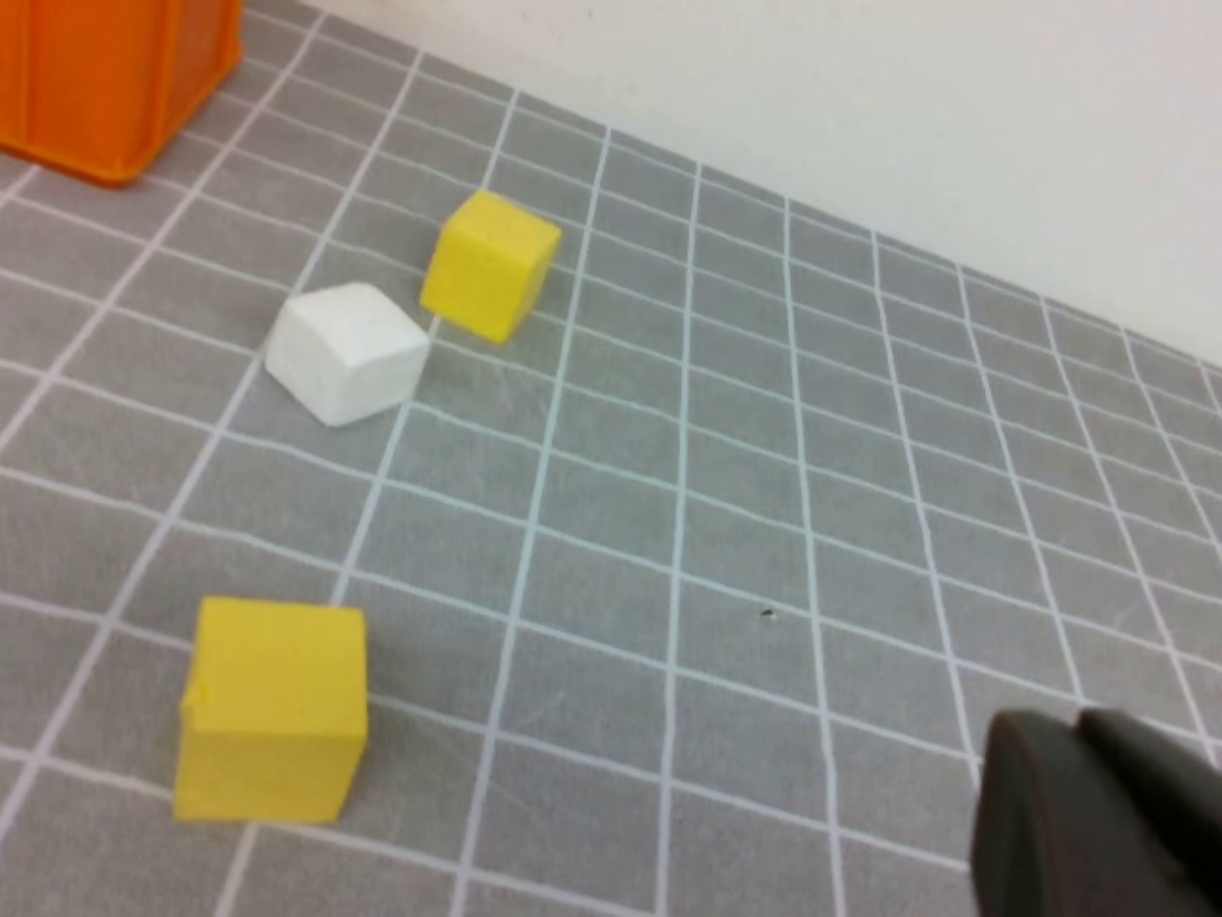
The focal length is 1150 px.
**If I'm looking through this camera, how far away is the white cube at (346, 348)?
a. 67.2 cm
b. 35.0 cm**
b

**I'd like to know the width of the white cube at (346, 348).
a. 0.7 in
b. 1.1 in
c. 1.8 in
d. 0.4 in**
c

